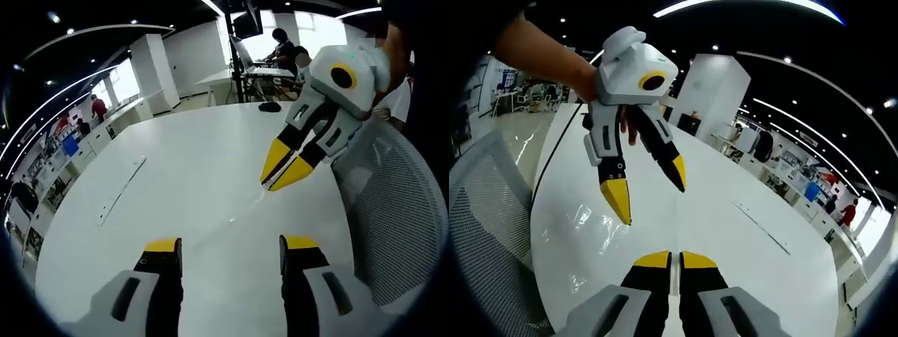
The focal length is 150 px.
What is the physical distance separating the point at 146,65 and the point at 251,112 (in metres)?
3.997

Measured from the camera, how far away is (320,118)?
148mm

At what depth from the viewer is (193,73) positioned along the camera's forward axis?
3.752m

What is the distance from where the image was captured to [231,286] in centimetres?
16.9

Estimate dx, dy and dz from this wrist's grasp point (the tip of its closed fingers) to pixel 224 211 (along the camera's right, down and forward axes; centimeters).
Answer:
(-0.7, 3.0, 15.2)

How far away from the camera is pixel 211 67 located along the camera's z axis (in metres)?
3.580

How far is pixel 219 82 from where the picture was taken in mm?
1967

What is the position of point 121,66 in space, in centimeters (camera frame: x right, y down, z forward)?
(-376.5, -359.4, 322.0)

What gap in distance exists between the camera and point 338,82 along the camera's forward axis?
3.70 inches

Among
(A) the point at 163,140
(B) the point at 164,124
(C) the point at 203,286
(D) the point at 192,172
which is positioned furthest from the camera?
(B) the point at 164,124

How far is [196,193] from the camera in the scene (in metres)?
0.323

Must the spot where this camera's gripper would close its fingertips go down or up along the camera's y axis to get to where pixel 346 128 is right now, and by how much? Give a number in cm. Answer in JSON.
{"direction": "up", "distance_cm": 9.4}

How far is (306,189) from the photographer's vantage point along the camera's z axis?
274mm

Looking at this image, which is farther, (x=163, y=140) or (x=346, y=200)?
(x=163, y=140)

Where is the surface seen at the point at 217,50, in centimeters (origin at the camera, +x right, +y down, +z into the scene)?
(-31.7, -333.4, 323.1)

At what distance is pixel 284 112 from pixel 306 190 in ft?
1.356

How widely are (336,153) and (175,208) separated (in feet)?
0.996

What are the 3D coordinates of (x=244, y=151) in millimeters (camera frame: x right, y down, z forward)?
(42, -46, 403)

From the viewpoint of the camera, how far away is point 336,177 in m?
0.278

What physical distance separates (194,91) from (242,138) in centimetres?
453.1

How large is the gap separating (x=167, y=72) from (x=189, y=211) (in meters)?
4.340

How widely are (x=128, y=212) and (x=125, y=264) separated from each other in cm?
14.5

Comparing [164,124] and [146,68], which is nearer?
[164,124]

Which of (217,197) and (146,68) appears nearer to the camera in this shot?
(217,197)

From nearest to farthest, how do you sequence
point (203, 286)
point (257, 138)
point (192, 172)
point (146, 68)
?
1. point (203, 286)
2. point (192, 172)
3. point (257, 138)
4. point (146, 68)

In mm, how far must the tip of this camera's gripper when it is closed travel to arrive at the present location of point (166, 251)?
59

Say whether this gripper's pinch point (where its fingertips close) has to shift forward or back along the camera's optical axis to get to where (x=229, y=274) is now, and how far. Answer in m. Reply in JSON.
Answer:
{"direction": "forward", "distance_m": 0.060}
